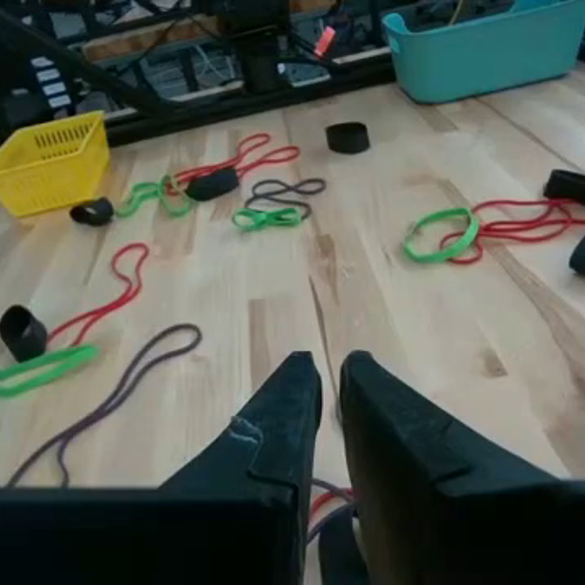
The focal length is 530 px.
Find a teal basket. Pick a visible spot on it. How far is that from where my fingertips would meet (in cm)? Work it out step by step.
Where the fingertips would meet: pixel (336, 377), depth ~ 10.9 cm
Teal basket: pixel (491, 54), depth ~ 54.9 cm
Forward = object depth - fingertip depth = 54.9 - 10.9 = 44.0 cm
Right of the fingertips ~ 20.5 cm
Down from the fingertips ~ -26.1 cm
Distance = sqrt(forward**2 + right**2 + down**2) = sqrt(44.0**2 + 20.5**2 + (-26.1)**2) = 55.1 cm
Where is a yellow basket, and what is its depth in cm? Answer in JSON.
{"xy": [44, 171], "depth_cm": 53.3}
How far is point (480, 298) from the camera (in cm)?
31.5
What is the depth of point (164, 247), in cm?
44.6
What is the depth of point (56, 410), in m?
0.311
